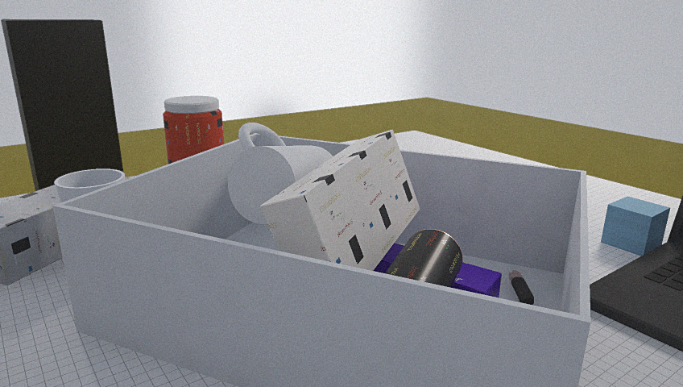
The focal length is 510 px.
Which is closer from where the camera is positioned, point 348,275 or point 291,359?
point 348,275

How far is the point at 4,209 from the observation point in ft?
1.856

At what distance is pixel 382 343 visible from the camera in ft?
1.059

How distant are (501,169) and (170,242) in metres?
0.354

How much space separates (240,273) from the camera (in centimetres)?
35.5

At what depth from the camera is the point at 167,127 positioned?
2.460 ft

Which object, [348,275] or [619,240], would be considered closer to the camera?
[348,275]

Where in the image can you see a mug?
[267, 170]

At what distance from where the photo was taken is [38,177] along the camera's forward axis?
6.498 feet

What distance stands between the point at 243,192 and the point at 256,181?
0.017 m

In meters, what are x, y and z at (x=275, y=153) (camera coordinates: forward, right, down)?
(0.428, -0.056, -0.033)

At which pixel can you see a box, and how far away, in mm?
(346, 205), 403 mm

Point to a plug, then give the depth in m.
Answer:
(521, 288), 0.506 m

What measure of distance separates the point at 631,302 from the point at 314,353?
12.87 inches

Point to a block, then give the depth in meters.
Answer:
[635, 225], 0.608 meters

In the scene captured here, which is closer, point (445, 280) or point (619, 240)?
point (445, 280)

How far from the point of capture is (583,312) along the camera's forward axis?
0.897 ft

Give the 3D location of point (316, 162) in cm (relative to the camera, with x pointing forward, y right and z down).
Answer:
(47.1, -2.3, -2.9)

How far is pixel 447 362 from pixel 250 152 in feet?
0.771

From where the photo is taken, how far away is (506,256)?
0.580m

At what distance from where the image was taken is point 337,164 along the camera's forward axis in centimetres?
43.3
